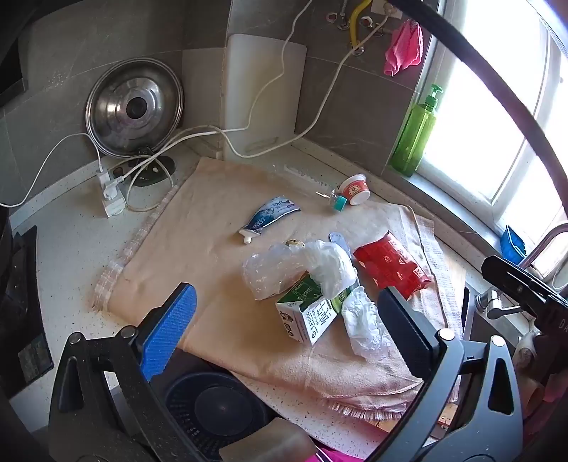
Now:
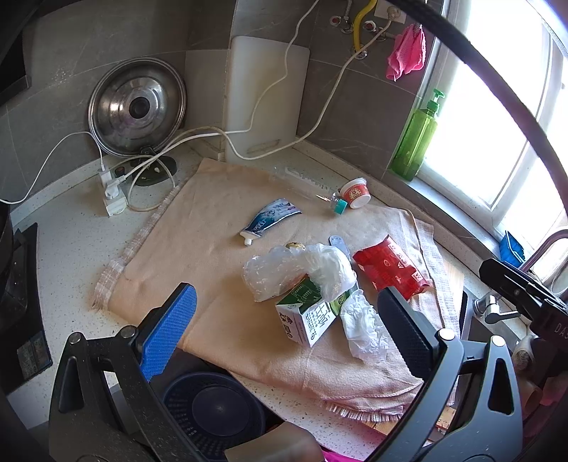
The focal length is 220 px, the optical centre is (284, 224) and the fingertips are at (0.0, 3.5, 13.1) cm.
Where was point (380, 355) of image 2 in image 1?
[382, 352]
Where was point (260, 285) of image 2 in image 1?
[260, 283]
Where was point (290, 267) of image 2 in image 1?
[289, 265]
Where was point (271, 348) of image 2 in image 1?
[272, 347]
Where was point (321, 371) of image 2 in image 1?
[323, 370]
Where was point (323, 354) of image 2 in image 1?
[324, 353]
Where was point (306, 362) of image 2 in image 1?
[308, 361]
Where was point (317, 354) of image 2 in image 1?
[318, 352]
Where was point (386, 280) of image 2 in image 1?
[387, 276]
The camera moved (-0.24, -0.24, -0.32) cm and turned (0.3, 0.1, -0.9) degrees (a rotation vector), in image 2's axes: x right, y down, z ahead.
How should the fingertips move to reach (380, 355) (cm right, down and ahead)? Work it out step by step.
Same point in image 1: (382, 352)
Lens distortion: too large to triangulate
Depth ≈ 25.8 cm
Right of the camera ≈ 14.0 cm
Down from the camera ≈ 19.2 cm
Offset = (right, down, depth) − fingertips = (14.0, 19.2, 25.8) − (0.0, 3.5, 13.1) = (14.0, 15.7, 12.7) cm
Would closing now pinch that exact spot? no
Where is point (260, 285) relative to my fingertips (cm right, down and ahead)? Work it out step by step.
Same point in image 1: (260, 283)
Lens distortion: small
Corrected for the turn = (260, 283) rotated by (-0.3, -0.1, 0.9) degrees = (259, 284)
Parallax in x = 259 − 260 = -1 px, too small to triangulate
Depth ≈ 30.6 cm
Right of the camera ≈ -3.5 cm
Down from the camera ≈ 8.7 cm
Offset = (right, down, depth) − fingertips = (-3.5, 8.7, 30.6) − (0.0, 3.5, 13.1) = (-3.5, 5.2, 17.5) cm
Would closing now pinch that exact spot? no
